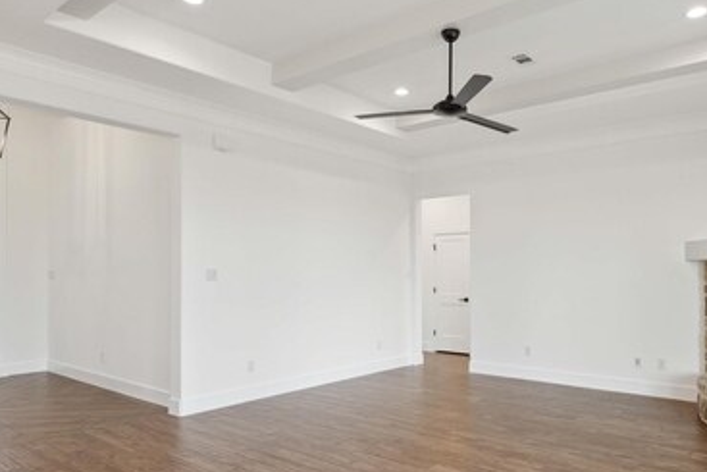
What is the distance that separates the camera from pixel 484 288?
22.2 feet

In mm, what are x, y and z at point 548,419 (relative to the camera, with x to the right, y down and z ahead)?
(1752, 1646, 4486)

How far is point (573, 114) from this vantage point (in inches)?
208

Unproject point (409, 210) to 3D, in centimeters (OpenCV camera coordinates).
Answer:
(85, -34, 771)

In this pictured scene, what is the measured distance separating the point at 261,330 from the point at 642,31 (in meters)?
4.45

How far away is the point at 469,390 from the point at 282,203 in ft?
9.64

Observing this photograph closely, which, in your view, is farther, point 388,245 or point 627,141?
point 388,245

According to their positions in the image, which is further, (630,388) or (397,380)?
(397,380)

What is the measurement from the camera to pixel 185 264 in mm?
5253

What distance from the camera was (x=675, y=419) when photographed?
4276 mm

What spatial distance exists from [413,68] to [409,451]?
322 centimetres

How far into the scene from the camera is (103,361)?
6551 mm

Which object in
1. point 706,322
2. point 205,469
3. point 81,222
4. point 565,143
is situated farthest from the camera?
point 81,222

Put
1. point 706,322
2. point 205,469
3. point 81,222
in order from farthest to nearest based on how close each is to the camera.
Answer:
point 81,222 → point 706,322 → point 205,469

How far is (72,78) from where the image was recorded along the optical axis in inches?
181

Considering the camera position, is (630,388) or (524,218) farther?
(524,218)

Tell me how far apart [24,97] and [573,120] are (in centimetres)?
484

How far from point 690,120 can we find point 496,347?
11.1 ft

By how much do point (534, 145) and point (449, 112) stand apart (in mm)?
2610

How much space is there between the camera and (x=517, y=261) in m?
6.45

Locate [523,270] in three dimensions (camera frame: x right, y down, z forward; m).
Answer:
(2.12, 0.44, 6.38)

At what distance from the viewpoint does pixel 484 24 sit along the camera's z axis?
11.8 ft

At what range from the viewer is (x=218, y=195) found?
18.2ft
